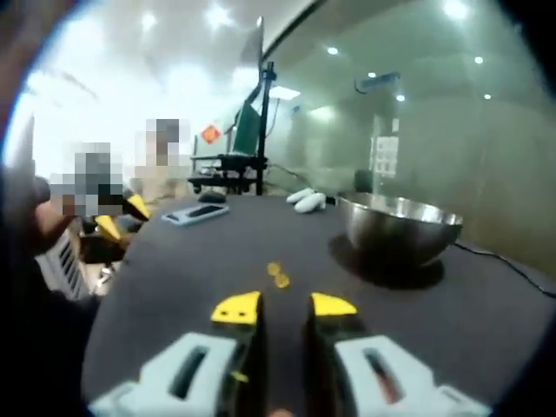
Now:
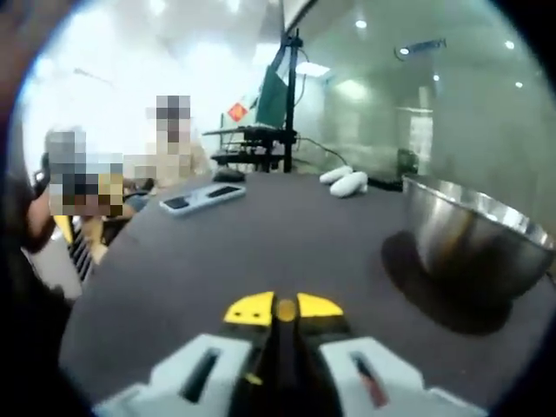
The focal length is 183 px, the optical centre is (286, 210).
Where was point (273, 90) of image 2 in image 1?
[248, 121]
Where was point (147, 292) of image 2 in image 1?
[174, 273]
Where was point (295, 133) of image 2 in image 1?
[266, 159]
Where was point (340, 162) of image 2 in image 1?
[304, 185]
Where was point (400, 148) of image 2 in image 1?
[358, 170]
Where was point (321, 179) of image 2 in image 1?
[288, 199]
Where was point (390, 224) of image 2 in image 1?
[341, 231]
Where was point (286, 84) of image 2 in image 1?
[259, 115]
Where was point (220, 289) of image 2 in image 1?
[225, 268]
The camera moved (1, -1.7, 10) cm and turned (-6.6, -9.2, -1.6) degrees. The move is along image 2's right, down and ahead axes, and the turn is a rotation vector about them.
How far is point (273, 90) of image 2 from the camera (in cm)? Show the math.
In image 1: (248, 121)
Lens distortion: too large to triangulate
Depth ≈ 64.2 cm
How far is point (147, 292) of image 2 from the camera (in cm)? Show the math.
In image 1: (174, 273)
Lens distortion: too large to triangulate
Depth ≈ 10.7 cm
